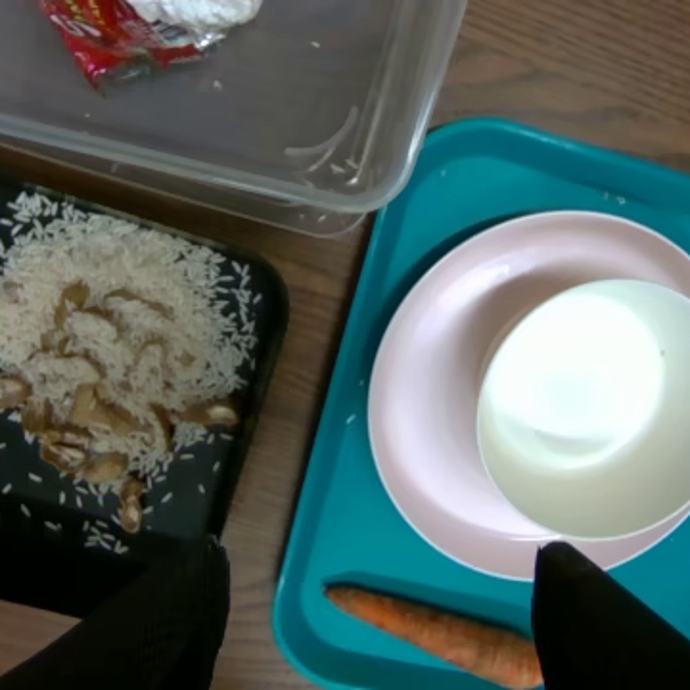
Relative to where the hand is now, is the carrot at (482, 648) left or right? Right
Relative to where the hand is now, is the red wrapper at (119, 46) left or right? Left
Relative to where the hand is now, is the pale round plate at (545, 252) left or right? Right
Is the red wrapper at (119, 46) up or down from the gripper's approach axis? Up
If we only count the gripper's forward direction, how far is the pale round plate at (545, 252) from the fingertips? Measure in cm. 21.4 cm
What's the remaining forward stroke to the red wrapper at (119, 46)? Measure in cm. 18.9 cm
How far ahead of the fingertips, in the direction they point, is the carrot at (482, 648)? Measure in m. 0.151 m
